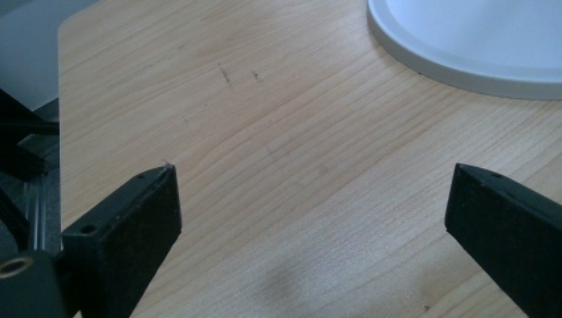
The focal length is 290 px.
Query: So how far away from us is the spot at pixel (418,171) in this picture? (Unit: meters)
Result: 0.146 m, roughly.
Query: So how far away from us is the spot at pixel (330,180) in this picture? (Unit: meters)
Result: 0.156 m, roughly.
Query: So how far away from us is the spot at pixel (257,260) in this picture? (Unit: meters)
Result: 0.144 m, roughly.
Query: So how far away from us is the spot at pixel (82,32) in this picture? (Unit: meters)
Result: 0.343 m, roughly.
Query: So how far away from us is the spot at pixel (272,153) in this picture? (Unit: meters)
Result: 0.177 m, roughly.
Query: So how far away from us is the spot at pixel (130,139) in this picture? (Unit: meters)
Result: 0.217 m, roughly.
